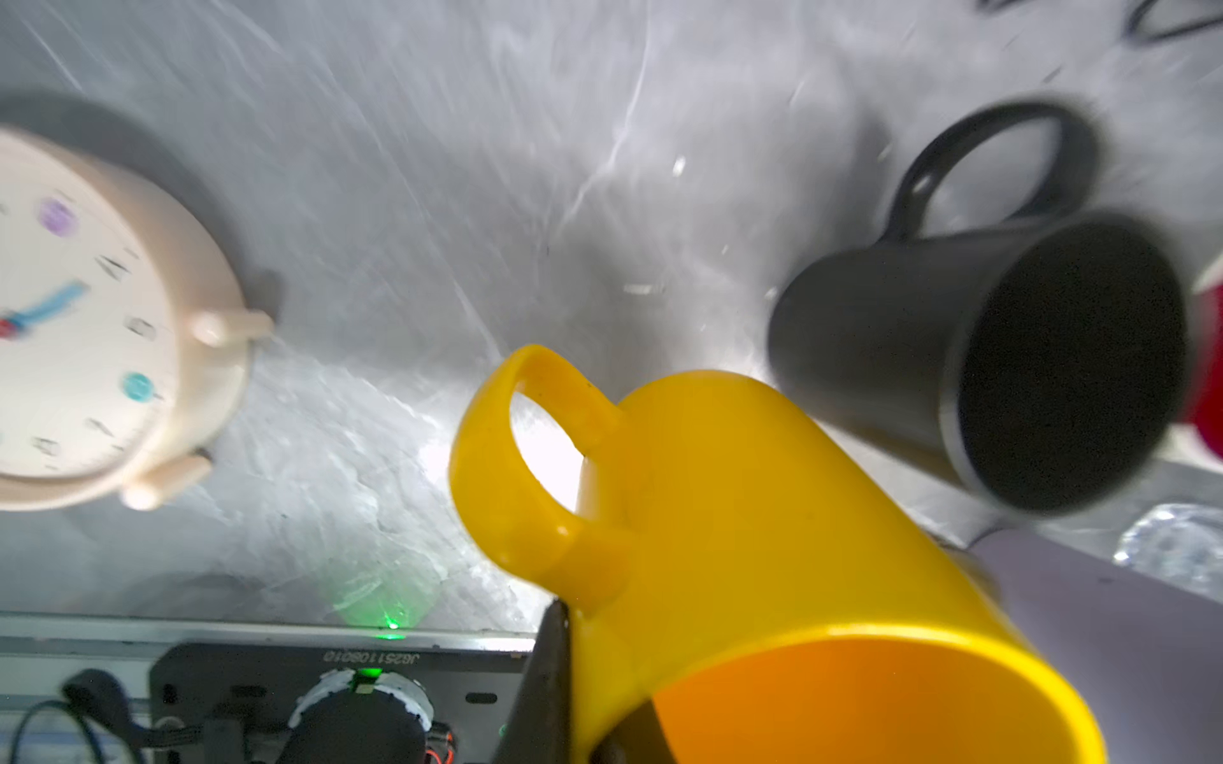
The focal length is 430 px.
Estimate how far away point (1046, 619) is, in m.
0.199
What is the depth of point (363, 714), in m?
0.200
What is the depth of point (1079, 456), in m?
0.137
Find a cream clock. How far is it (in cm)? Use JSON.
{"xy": [87, 323], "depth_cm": 15.2}
